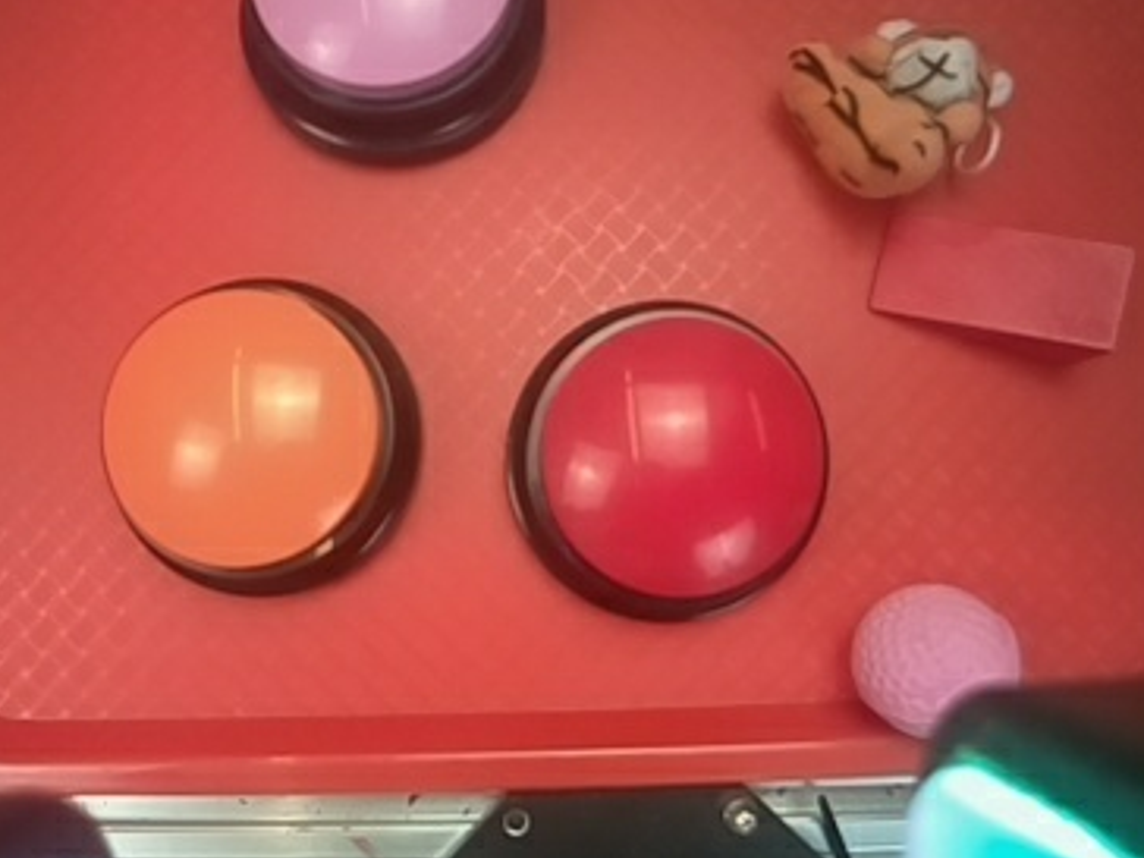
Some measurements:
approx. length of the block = 2.9 inches
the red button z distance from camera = 10.6 inches
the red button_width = 3.3 inches
